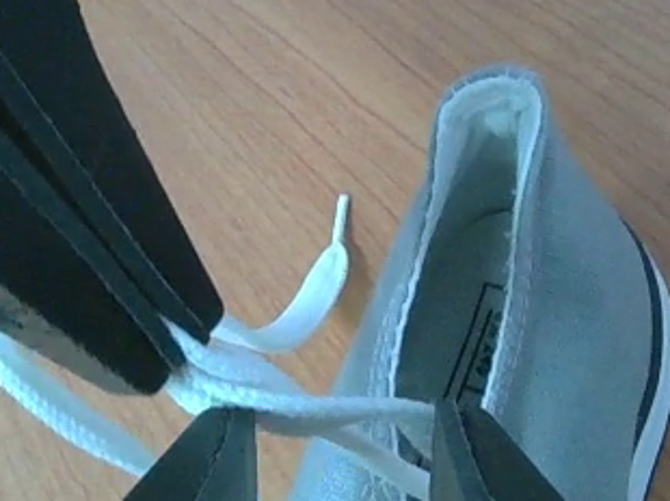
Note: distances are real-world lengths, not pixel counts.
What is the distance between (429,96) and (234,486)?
190mm

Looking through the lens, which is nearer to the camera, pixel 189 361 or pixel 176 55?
pixel 189 361

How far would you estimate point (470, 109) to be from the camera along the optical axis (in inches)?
6.28

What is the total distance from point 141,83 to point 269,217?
3.41 inches

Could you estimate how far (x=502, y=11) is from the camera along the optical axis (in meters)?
0.259

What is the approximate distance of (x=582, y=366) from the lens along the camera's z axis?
15.8 centimetres

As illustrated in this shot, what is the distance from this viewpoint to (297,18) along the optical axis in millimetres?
291

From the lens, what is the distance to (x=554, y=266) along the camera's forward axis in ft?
0.517

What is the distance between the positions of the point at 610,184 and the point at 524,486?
16.2cm

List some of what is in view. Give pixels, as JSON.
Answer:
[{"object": "taut lace strand", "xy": [364, 404]}]

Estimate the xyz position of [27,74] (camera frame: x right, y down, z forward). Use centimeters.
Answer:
(-2.7, -1.5, 7.3)

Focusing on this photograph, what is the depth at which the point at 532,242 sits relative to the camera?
156 mm

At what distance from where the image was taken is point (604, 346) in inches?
6.34

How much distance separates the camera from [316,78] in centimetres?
27.5

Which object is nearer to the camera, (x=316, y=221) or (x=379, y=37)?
(x=316, y=221)

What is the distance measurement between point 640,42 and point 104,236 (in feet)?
0.651

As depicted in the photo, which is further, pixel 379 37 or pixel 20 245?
pixel 379 37

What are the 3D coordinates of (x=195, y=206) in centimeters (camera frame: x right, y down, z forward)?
(-4.4, -1.4, 26.9)
